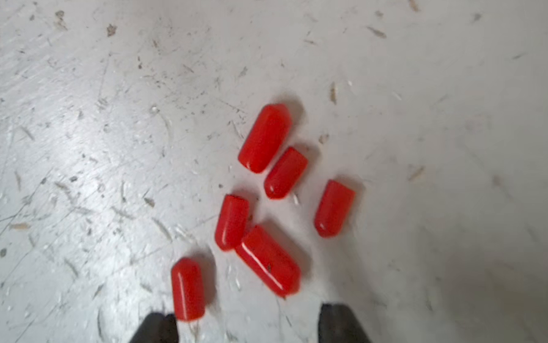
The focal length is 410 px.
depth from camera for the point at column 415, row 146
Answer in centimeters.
around 14.7 centimeters
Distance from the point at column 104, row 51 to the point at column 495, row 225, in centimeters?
around 15.1 centimeters
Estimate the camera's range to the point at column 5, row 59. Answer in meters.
around 0.154 meters
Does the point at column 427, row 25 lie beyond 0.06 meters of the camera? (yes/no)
yes
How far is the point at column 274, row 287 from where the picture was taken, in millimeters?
around 144 millimeters
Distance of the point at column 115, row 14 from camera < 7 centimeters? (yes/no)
no
